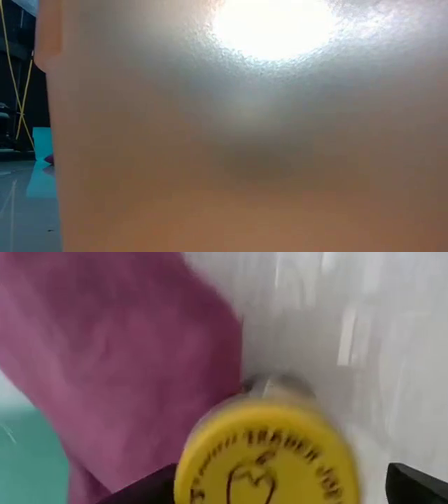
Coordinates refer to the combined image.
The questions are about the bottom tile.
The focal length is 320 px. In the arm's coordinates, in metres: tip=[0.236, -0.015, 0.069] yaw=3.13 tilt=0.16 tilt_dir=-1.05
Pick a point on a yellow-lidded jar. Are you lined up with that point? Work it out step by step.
Yellow-lidded jar: pixel (267, 493)
Spot straight below the gripper: (289, 480)
Error right in the picture ≈ -0.006 m
Error up in the picture ≈ 0.009 m (as if seen from straight overhead; perspective puts the point's pixel below the landing spot)
Picture right, in the arm's axes = (cos(yaw), sin(yaw)) = (cos(3.13), sin(3.13)) = (-1.000, 0.012)
Picture up, in the arm's axes = (-sin(yaw), cos(yaw)) = (-0.012, -1.000)
Move = error right × picture right + error up × picture up = -0.006 × (-1.000, 0.012) + 0.009 × (-0.012, -1.000) = (0.006, -0.009) m
Target = tip + move = (0.236, -0.015) + (0.006, -0.009) = (0.242, -0.024) m
Distance to move = √(0.006² + (-0.009)²) = 0.011 m
Lined up (within 0.02 m)? 0.011 < 0.02, so yes
